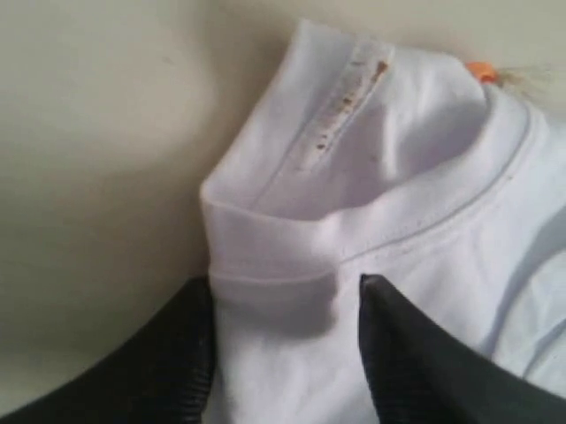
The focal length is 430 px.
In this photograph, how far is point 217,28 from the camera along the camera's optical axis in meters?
0.11

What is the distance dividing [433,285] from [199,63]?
10.3 cm

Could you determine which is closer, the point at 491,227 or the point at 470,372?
the point at 470,372

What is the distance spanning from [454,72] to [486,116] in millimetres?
20

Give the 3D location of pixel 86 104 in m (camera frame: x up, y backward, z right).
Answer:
(0.021, -0.102, -0.046)

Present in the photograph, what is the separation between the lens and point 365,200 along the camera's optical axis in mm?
127

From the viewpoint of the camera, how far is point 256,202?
115mm

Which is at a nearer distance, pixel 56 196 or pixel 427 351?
pixel 427 351

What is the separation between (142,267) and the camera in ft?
0.38

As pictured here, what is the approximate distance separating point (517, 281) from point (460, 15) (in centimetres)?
10.5

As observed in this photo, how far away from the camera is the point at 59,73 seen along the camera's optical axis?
0.10 meters

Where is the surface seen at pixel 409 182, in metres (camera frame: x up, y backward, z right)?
(0.003, -0.134, 0.039)

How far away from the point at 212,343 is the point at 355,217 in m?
0.05

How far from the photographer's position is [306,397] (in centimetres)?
12.7

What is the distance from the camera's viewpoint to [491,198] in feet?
0.50

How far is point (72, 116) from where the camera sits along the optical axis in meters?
0.10

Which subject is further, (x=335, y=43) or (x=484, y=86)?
(x=484, y=86)

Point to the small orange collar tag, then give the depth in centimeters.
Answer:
(482, 71), 15.5 centimeters
